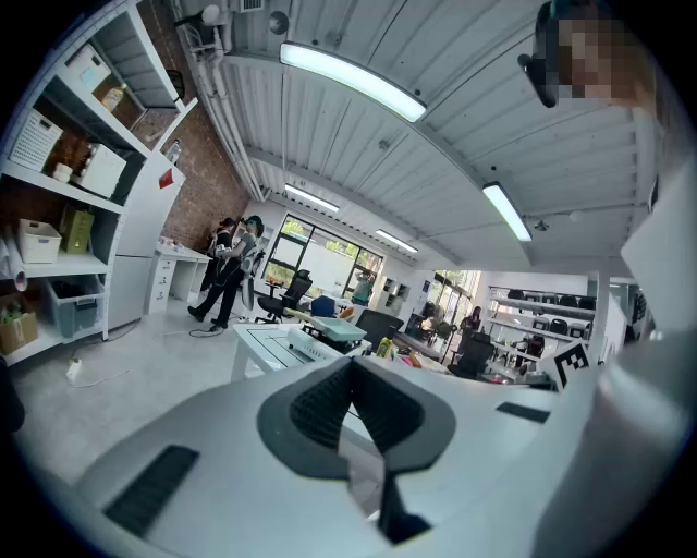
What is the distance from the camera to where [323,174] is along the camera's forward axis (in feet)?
9.100

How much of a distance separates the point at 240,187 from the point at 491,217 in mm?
4958

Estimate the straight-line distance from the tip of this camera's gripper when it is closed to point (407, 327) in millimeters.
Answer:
4920

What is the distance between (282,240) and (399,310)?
379.7 cm

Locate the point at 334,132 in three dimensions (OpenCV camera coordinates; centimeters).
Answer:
(-18.2, -190.3, 172.9)

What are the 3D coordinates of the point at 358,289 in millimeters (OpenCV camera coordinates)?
(232, 263, 3795)

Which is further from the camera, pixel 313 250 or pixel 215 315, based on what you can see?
pixel 313 250

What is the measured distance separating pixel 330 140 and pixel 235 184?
2364mm

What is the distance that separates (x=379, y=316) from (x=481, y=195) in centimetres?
217.2

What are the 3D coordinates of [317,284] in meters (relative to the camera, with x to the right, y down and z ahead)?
(-0.840, 0.186, 4.348)

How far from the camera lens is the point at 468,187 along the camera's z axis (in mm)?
1775

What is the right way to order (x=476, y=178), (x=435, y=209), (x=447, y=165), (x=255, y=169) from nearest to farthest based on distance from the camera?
(x=476, y=178) < (x=447, y=165) < (x=435, y=209) < (x=255, y=169)

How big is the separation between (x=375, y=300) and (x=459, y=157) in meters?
3.756

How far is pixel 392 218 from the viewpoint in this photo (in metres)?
3.315

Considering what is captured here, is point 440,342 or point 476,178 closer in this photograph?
point 476,178

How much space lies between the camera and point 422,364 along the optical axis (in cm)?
236.5

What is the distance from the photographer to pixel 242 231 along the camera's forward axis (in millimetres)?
3661

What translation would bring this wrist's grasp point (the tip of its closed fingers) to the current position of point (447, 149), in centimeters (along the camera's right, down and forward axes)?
(98.5, -135.2, 115.6)

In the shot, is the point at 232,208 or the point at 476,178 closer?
the point at 476,178

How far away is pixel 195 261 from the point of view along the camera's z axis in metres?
1.729

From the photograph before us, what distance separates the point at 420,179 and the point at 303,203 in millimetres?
3243

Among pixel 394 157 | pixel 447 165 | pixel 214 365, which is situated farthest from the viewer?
pixel 394 157

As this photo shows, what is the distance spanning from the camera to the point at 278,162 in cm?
252.8

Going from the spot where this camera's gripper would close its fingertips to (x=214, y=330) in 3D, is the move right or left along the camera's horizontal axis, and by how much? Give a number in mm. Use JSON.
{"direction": "left", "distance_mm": 1659}

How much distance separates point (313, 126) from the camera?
1707 mm

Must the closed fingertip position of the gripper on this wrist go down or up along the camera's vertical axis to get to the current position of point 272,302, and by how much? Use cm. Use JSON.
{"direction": "down", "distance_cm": 31.7}

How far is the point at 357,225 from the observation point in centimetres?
456.1
